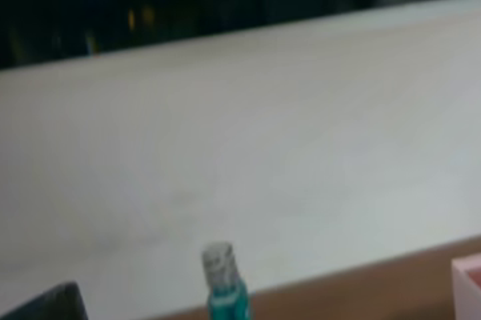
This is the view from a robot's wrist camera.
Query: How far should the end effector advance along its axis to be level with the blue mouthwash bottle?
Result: 0.215m
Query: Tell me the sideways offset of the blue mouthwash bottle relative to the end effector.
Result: left by 0.064m
